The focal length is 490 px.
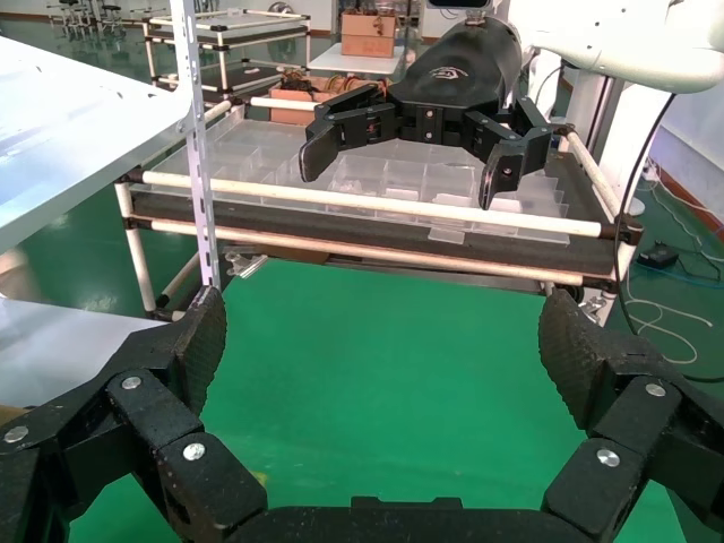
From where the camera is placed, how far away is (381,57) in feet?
10.219

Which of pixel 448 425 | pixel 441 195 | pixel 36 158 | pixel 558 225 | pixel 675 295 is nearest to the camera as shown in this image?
pixel 36 158

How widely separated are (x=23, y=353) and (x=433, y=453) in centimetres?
68.7

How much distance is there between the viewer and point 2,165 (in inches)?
17.48

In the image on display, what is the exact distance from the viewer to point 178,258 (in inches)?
83.76

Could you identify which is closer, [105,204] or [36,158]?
[36,158]

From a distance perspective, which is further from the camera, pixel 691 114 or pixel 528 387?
pixel 691 114

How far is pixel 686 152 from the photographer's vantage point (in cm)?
301.4

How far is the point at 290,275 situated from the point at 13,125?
42.7 centimetres

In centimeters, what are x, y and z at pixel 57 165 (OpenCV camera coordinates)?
(-28.7, -10.0, 45.8)

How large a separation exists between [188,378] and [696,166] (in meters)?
3.489

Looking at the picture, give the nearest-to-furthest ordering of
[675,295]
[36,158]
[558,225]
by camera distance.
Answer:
[36,158] → [558,225] → [675,295]

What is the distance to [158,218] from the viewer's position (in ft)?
3.569

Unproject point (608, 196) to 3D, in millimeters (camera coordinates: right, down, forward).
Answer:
(514, -157, 1030)

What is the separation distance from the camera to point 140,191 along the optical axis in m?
1.110

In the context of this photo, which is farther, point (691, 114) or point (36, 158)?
point (691, 114)

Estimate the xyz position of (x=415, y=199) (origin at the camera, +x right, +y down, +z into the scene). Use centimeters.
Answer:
(11.6, -15.6, 107.4)

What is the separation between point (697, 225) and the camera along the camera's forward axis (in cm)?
279.2

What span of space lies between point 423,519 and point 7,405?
833 millimetres

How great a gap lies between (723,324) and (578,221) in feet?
5.207

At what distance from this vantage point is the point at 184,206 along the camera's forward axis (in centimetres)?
109.0

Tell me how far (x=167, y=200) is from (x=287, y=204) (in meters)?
0.273

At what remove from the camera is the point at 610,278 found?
3.066 ft
